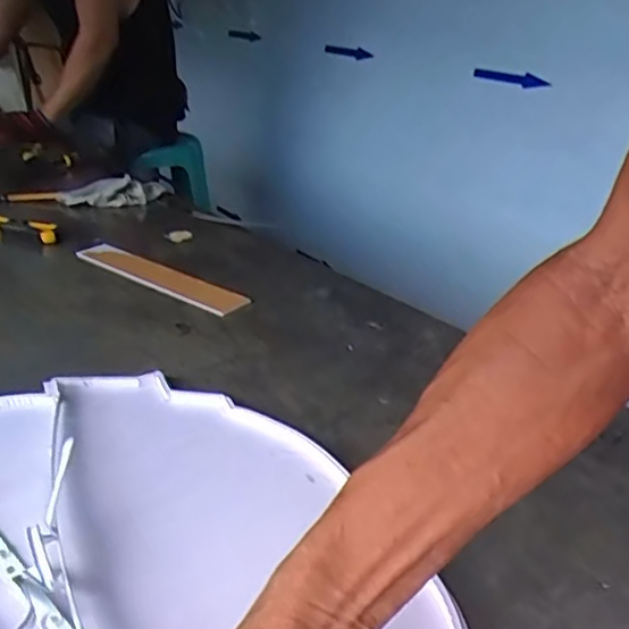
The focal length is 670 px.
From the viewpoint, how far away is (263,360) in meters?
0.74

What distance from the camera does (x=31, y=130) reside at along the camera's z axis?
7.115 ft

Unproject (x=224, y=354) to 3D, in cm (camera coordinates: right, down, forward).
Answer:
(-10.1, 4.5, 75.2)

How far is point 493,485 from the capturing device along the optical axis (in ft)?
1.07

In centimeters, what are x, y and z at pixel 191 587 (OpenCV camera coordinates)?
(-8.8, 19.5, 47.8)

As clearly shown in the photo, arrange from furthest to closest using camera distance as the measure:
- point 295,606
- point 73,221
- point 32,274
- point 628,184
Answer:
point 73,221
point 32,274
point 628,184
point 295,606

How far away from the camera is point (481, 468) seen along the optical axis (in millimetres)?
326

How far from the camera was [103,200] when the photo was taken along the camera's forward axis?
1.28 m

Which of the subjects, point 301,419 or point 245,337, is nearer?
point 301,419

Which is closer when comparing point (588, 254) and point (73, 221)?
point (588, 254)

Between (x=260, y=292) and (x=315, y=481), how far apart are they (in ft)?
1.30

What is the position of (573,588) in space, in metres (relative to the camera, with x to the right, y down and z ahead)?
(0.181, 0.192, 0.469)

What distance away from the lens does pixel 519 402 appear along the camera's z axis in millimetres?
334

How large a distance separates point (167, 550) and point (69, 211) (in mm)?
954

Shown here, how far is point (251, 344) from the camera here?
2.545 ft

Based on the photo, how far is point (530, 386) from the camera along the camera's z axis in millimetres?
336

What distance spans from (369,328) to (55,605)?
48.4 centimetres

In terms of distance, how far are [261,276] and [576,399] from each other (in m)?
0.66

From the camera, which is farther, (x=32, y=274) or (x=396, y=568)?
(x=32, y=274)

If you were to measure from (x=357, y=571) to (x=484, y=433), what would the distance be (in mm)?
91

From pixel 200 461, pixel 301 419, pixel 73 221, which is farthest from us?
pixel 73 221

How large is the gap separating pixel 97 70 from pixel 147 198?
1.740 ft

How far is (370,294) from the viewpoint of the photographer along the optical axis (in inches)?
35.58
